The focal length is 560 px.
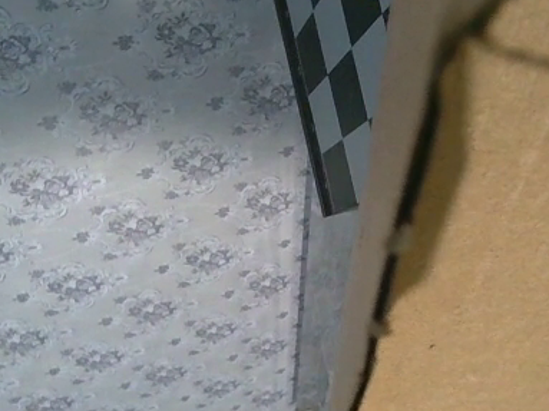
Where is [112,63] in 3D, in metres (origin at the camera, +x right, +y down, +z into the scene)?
(-0.120, -0.105, 0.442)

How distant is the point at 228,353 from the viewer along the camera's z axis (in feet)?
2.274

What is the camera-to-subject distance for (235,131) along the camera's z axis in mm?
508

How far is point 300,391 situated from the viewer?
742mm

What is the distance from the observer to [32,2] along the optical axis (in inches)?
15.84

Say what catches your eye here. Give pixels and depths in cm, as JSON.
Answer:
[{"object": "checkered board", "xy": [336, 33], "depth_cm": 32.1}]

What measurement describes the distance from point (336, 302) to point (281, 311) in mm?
158

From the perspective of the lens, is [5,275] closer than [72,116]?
No

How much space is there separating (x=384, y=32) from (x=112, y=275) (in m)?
0.393

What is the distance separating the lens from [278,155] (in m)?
0.537

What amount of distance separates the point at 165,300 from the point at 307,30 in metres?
0.350

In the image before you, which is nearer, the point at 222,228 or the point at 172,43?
the point at 172,43

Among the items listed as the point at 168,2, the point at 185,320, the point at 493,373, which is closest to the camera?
the point at 493,373

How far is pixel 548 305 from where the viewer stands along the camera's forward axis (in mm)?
118

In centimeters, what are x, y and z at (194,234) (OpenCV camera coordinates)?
(-7.8, 2.9, 56.3)

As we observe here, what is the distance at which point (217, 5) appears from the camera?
0.438 m

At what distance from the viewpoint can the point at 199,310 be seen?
63.0cm

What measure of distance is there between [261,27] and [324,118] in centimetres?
13.8
